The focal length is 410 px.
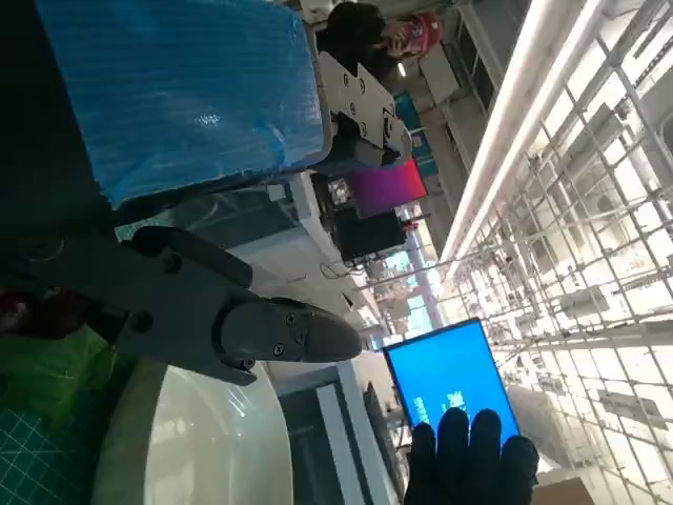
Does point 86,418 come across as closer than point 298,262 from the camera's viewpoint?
Yes

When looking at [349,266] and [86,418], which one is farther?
[349,266]

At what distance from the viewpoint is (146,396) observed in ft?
0.901

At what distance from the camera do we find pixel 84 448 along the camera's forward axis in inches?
9.92

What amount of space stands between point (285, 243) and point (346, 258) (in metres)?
0.430

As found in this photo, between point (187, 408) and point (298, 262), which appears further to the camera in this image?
point (298, 262)

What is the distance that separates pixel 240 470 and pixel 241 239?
5.122 feet

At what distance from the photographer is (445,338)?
4.811 feet

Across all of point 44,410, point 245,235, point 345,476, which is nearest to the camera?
point 44,410

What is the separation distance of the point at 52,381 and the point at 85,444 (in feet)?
0.201

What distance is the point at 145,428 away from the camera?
0.254m

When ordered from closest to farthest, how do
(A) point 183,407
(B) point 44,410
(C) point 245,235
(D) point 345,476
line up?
(B) point 44,410 → (A) point 183,407 → (D) point 345,476 → (C) point 245,235

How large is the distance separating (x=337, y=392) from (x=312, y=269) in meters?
1.012

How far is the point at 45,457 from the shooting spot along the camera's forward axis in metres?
0.223

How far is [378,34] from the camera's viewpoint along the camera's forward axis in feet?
6.251

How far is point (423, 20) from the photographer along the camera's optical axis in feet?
6.087

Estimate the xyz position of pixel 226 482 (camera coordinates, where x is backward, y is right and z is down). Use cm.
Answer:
(-41.1, -10.9, 22.8)

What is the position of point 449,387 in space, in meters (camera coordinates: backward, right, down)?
(-1.434, 0.399, 0.462)

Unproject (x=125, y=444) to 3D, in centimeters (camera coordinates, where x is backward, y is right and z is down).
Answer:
(-25.2, -12.9, 11.7)

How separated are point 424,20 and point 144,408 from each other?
2.039 metres

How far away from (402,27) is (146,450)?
2.025 metres

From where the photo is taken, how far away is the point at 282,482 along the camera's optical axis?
43.6 cm

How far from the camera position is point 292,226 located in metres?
1.862
